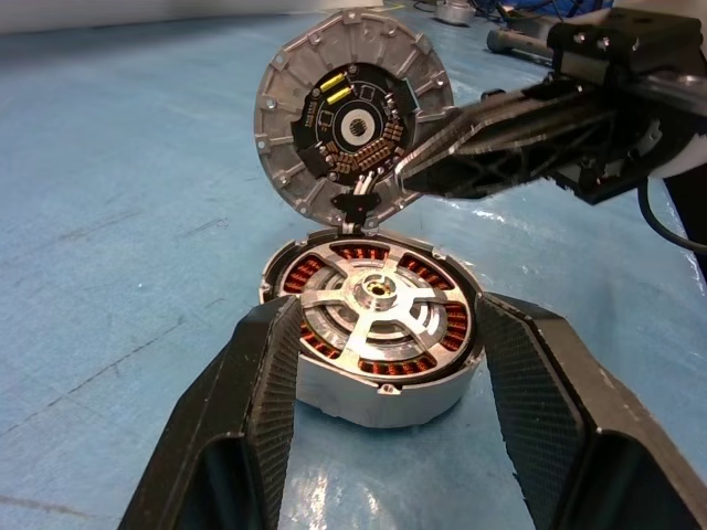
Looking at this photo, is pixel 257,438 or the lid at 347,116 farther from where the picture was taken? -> the lid at 347,116
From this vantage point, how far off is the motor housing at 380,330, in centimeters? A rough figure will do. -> 16 cm
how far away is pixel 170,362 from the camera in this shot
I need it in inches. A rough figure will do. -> 7 in
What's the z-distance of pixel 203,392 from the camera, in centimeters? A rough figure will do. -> 7 cm
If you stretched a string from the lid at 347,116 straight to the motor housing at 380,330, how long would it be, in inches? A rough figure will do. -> 3 in
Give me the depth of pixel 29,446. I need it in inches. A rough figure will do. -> 6 in
